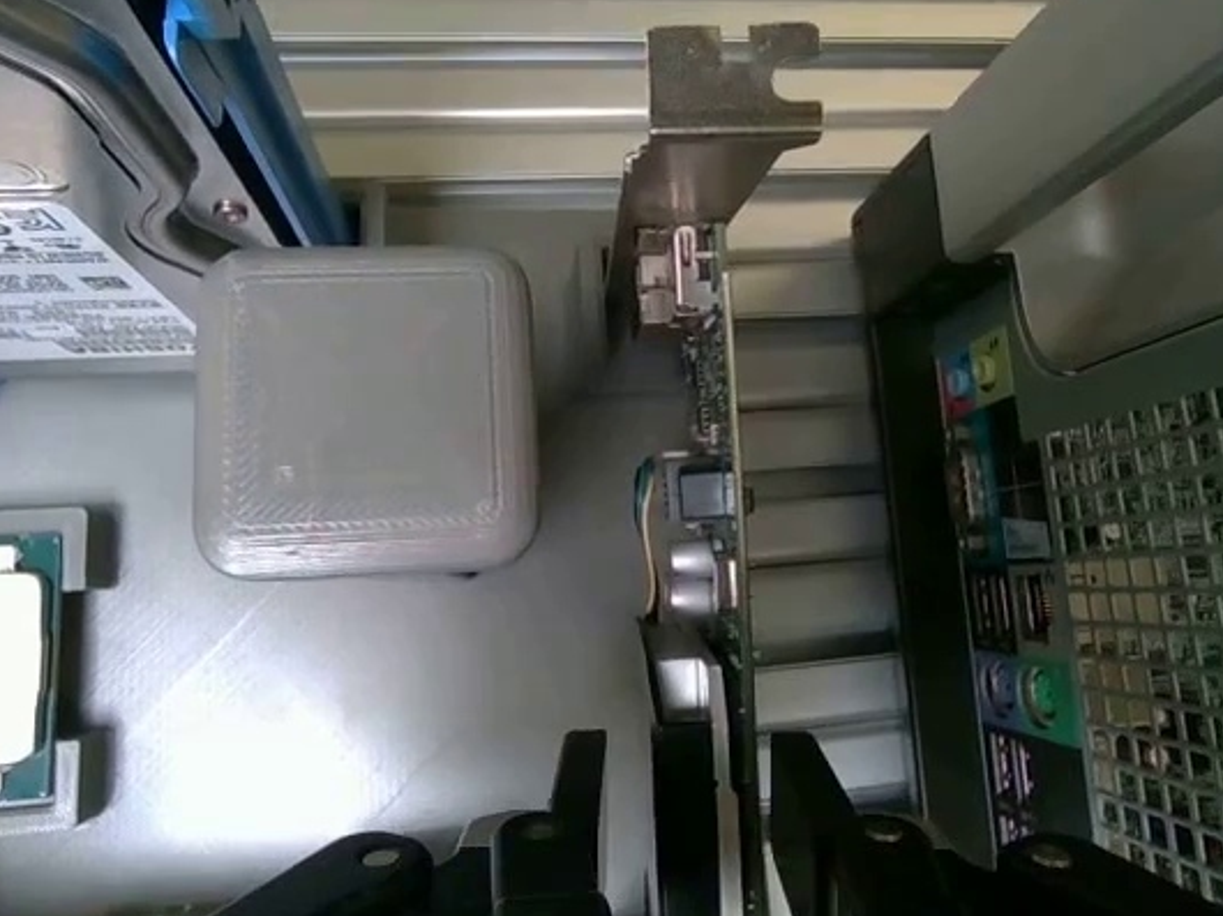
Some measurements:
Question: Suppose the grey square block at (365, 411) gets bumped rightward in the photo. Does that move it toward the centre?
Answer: Yes.

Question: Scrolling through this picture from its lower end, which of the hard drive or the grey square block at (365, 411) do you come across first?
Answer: The grey square block.

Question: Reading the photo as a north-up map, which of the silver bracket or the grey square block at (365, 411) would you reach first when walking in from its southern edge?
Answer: The grey square block.

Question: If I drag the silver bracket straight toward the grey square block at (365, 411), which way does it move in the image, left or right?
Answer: Left.

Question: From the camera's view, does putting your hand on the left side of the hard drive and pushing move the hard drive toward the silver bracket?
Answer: Yes.

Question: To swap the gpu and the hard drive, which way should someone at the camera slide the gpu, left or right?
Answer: Left.

